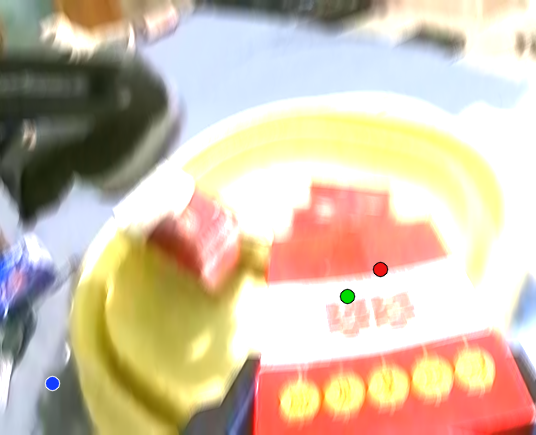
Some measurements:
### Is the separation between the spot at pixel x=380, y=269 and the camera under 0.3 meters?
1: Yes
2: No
1: Yes

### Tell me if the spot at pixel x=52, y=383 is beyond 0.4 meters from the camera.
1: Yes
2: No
2: No

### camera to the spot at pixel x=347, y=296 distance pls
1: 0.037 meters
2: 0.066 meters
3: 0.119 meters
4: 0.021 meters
3: 0.119 meters

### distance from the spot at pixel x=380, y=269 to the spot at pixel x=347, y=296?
0.014 meters.

